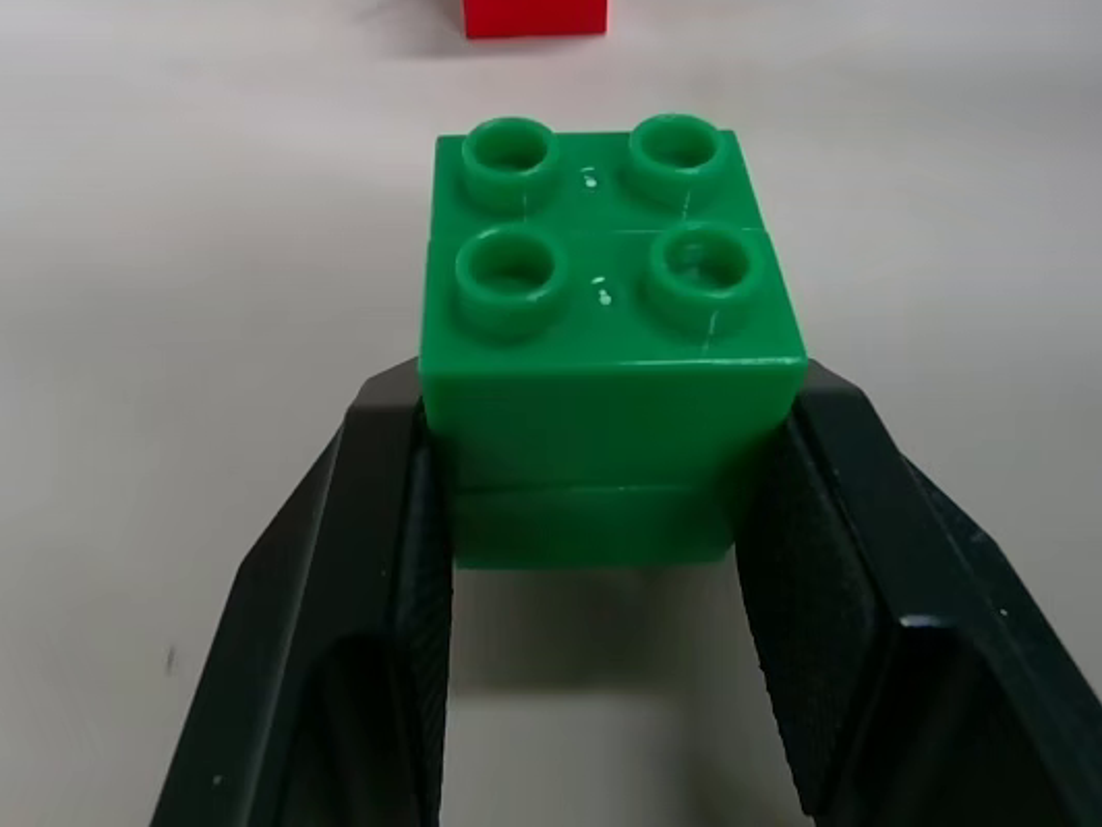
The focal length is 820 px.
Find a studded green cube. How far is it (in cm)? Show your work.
Location: (614, 359)
Edge pixels: (423, 344), (800, 339)
Span in the image = sqrt((800 - 423)^2 + (344 - 339)^2) = 377 px
Physical span: about 3.3 cm
Depth = focal length * physical span / span in the image = 820 * 3.3 / 377 = 7.2 cm
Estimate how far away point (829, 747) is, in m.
0.067
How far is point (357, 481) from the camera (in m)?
0.069
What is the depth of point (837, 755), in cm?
6.7
